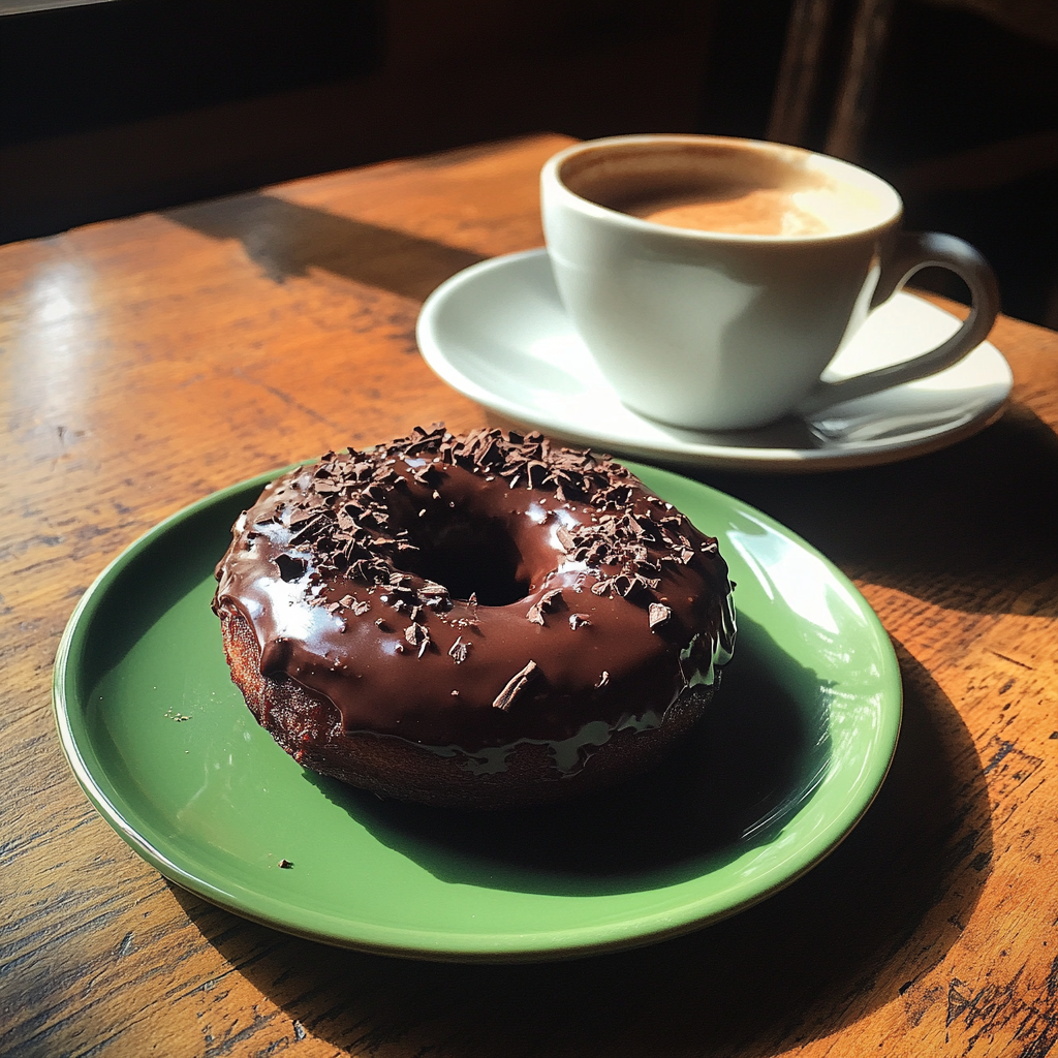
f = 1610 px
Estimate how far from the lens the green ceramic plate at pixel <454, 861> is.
The range from the camera to the green ceramic plate at pixel <454, 861> is 0.275 metres.
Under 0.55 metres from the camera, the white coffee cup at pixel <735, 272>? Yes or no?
yes
